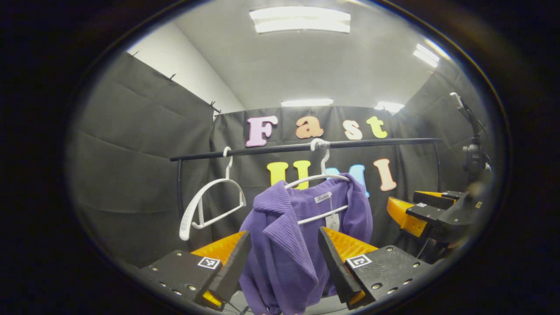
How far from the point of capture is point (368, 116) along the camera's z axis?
3.526 ft

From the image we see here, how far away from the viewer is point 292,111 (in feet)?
4.14

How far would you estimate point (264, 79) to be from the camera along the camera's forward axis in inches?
87.48

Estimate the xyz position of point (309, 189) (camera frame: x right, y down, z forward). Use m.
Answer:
(0.073, 0.084, 0.333)

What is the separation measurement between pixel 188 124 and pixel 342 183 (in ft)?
3.90

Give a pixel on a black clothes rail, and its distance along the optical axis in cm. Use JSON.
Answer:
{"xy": [306, 147], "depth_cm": 33.2}

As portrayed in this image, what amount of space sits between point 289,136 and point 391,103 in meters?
3.00

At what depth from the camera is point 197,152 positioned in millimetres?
1029

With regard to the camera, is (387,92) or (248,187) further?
(387,92)

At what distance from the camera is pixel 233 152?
1.177 ft

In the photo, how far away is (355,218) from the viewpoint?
32.1cm

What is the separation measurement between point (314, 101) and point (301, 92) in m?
0.39

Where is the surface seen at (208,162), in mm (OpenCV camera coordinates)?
(-625, 28, 1122)

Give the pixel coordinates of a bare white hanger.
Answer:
(205, 205)

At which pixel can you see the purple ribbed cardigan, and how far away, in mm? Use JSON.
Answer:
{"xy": [297, 236], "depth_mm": 168}

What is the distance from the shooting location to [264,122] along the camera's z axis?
126.0 centimetres

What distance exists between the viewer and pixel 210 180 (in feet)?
3.47

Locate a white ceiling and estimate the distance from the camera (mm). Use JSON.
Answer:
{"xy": [306, 65], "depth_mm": 1816}

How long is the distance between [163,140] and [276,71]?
86.61 inches

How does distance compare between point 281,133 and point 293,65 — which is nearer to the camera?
point 281,133

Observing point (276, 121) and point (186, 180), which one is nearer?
point (186, 180)
